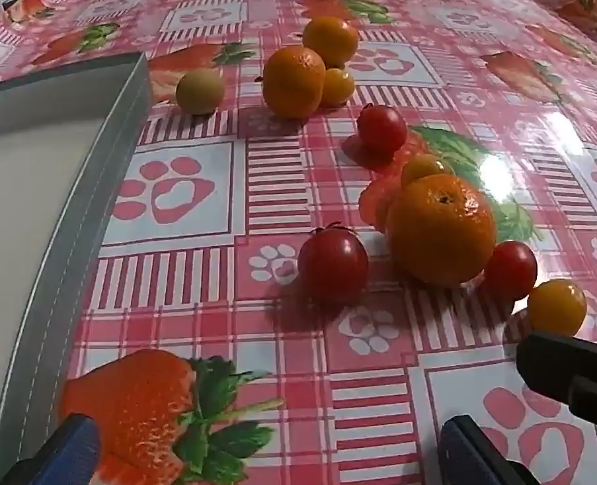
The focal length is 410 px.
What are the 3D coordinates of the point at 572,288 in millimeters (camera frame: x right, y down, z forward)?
(99, 13, 122)

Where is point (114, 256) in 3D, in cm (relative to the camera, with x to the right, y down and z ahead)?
(-7.3, 0.4, 15.2)

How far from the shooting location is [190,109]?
204 mm

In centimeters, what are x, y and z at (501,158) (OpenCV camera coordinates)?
(10.7, -4.7, 19.5)

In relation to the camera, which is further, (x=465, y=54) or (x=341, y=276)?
(x=465, y=54)

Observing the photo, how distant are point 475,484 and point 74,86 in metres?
0.264

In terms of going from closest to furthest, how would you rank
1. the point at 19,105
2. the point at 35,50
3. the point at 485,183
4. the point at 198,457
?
1. the point at 198,457
2. the point at 485,183
3. the point at 19,105
4. the point at 35,50

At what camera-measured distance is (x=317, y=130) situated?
0.203 metres

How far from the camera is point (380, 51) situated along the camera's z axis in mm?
273

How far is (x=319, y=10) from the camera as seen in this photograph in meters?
0.332

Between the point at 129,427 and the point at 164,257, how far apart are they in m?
0.066

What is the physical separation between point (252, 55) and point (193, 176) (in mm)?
131

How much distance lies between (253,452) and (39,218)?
142 mm

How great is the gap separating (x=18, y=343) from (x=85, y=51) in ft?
1.018

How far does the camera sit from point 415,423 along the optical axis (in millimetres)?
112

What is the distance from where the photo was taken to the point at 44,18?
39.0cm

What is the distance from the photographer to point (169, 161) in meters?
0.188

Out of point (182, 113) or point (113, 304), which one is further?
point (182, 113)

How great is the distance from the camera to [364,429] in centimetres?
11.1

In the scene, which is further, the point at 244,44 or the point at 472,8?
the point at 472,8

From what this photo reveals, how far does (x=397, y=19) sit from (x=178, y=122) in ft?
0.775

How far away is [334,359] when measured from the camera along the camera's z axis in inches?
4.92

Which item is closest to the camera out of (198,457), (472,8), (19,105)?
(198,457)
